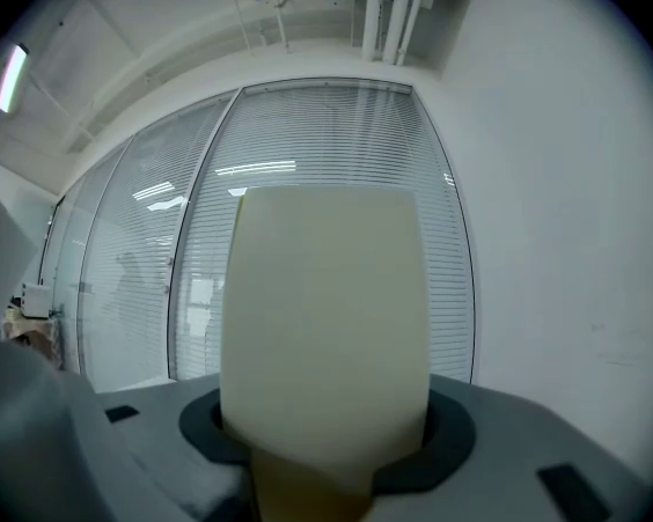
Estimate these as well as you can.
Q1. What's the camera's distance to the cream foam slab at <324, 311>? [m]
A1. about 0.059 meters

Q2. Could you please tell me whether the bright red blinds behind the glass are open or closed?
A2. The blinds are white or grey, not red.

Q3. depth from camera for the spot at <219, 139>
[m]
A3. about 0.741 meters

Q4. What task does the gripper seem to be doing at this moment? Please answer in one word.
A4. Holding

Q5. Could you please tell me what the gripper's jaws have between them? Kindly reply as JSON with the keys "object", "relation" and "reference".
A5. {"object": "pale rectangular item", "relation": "between", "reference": "gripper jaws"}

